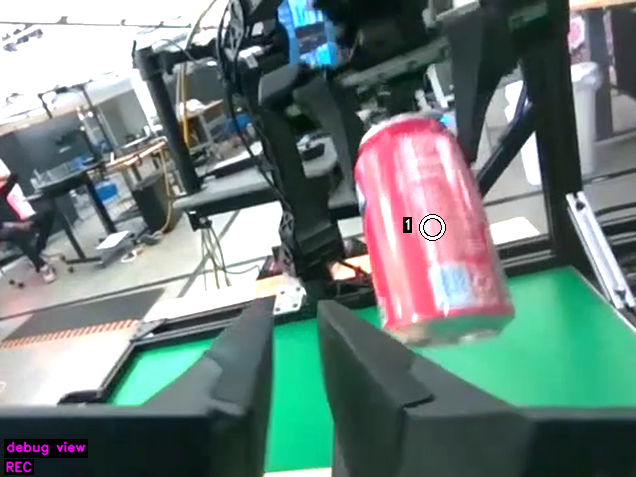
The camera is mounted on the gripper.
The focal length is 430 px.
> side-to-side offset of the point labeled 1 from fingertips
7.6 cm to the right to line up with the point labeled 1.
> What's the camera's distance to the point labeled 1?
Estimated at 21.1 cm.
